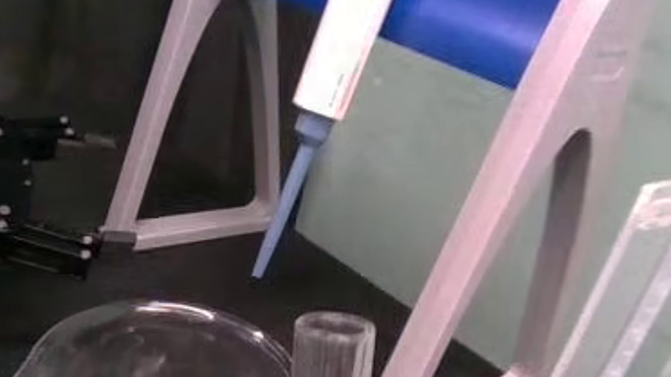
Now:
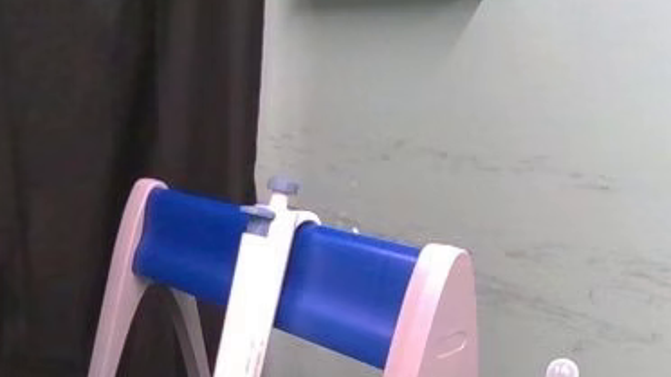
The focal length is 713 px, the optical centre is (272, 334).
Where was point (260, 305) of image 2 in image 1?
out of view
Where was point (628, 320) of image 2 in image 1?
out of view
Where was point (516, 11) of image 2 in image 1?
out of view
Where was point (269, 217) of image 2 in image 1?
out of view
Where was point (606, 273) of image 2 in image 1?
out of view
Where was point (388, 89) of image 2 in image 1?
out of view
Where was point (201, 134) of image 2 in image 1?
out of view
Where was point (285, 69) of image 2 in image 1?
out of view
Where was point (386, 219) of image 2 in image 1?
out of view
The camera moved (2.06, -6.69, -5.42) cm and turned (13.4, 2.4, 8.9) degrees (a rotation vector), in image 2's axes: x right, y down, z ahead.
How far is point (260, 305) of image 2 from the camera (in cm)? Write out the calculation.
In image 1: out of view, so can't triangulate
Estimated depth: about 43.1 cm
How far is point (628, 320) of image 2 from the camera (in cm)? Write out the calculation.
In image 1: out of view, so can't triangulate
Estimated depth: about 70.0 cm
